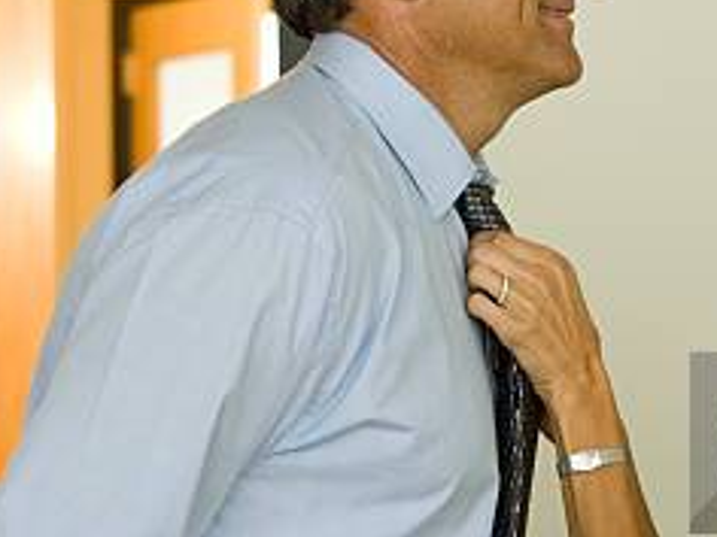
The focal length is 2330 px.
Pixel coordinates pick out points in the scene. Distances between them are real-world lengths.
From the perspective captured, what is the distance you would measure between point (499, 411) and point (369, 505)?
0.83 feet

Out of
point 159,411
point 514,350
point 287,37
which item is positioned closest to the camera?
point 159,411

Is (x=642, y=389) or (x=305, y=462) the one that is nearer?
(x=305, y=462)

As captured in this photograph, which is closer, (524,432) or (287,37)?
(524,432)

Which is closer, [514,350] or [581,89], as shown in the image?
[514,350]

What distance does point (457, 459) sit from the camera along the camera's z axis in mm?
1691

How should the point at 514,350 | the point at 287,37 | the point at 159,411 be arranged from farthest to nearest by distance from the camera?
the point at 287,37 → the point at 514,350 → the point at 159,411

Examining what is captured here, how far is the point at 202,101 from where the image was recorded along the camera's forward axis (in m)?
6.31

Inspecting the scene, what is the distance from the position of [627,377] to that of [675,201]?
25cm

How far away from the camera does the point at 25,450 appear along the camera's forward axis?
154 centimetres

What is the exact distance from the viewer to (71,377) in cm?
155

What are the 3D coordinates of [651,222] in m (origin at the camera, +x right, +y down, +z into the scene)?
(0.40, -0.06, 3.15)

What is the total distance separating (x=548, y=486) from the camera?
10.4 ft

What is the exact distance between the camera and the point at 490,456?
68.5 inches

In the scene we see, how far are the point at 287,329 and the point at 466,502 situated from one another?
23cm

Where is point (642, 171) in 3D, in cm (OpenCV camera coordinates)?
(39, -13, 315)

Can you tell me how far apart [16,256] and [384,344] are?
2671 mm

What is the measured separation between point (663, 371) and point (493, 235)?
135 cm

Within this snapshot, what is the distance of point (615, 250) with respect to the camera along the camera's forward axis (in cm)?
315

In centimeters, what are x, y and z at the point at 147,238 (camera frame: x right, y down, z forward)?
(-14, -2, 157)

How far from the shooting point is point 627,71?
315 cm

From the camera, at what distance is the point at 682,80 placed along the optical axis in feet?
10.3

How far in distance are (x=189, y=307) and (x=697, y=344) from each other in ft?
5.60
